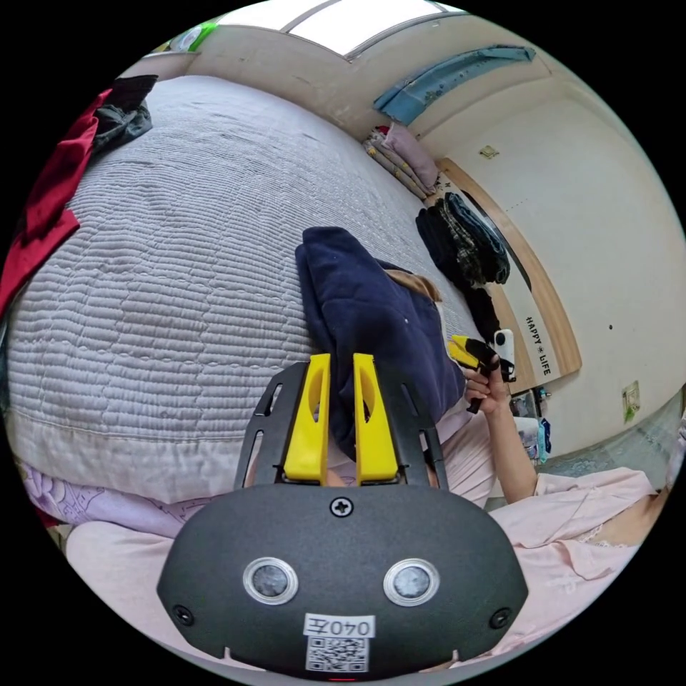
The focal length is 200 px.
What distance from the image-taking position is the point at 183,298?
0.430 feet

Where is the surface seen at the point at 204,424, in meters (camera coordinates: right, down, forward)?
(-0.107, 0.056, 0.121)

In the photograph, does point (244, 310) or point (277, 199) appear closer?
point (244, 310)

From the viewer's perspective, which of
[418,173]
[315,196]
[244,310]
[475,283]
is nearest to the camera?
[244,310]

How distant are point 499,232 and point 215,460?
5.843 ft

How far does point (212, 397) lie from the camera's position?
0.131 m

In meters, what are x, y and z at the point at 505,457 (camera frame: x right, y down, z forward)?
(0.368, 0.253, 0.337)

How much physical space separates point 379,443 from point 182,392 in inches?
5.52

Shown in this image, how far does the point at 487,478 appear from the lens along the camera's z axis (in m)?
0.368

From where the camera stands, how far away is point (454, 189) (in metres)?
1.259

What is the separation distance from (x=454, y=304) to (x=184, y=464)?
847 millimetres

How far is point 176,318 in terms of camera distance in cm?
12.4

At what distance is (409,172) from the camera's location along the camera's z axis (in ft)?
3.999

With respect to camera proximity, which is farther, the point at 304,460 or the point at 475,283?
the point at 475,283

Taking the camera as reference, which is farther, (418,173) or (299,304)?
(418,173)

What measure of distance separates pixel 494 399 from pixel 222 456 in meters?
0.456

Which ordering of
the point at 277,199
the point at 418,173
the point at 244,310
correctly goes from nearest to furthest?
the point at 244,310
the point at 277,199
the point at 418,173

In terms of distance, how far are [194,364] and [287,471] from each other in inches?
4.83

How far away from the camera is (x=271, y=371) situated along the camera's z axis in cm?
17.2

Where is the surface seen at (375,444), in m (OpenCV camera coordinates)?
(0.010, 0.036, 0.070)

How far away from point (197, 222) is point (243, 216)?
0.209 feet

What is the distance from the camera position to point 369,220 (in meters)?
0.478

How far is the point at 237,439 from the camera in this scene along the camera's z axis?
13.4cm
